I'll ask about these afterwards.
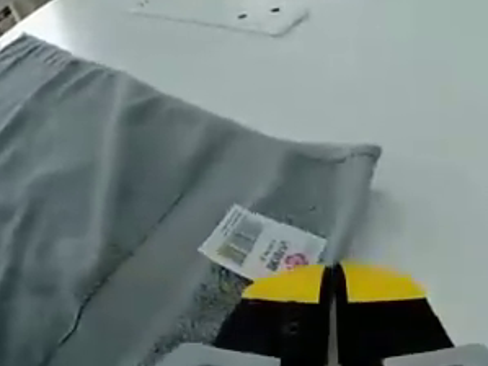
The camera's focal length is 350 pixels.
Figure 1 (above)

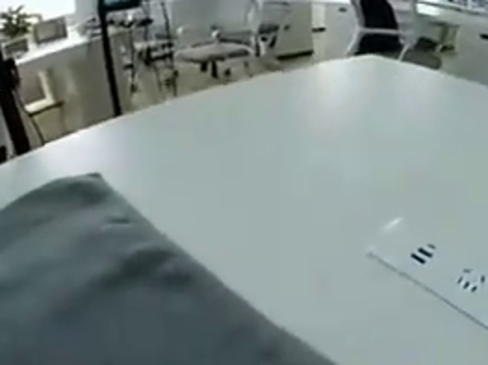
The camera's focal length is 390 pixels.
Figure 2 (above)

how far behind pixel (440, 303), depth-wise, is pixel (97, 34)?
By about 186.9 centimetres.
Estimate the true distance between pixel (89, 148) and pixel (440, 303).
About 44.3 centimetres.
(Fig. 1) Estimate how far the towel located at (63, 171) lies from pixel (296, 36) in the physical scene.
Around 21.8 centimetres, point to point.
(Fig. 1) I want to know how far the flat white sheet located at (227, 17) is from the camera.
Approximately 32.8 centimetres.
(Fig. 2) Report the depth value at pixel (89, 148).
It's roughly 49.2 centimetres from the lens.
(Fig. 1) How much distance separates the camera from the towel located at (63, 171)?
The towel located at (63, 171) sits about 23.4 centimetres away.
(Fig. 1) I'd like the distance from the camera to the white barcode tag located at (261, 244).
I'd estimate 15.1 centimetres.
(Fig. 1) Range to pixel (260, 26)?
Maybe 29.6 centimetres.
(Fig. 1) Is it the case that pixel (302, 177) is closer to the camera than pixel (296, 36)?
Yep.
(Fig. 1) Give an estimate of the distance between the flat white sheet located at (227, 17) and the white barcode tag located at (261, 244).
Somewhere around 26.4 centimetres.
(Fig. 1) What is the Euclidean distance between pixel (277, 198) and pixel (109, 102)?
They're about 18.5 centimetres apart.
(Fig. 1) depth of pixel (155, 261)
About 16.8 centimetres.
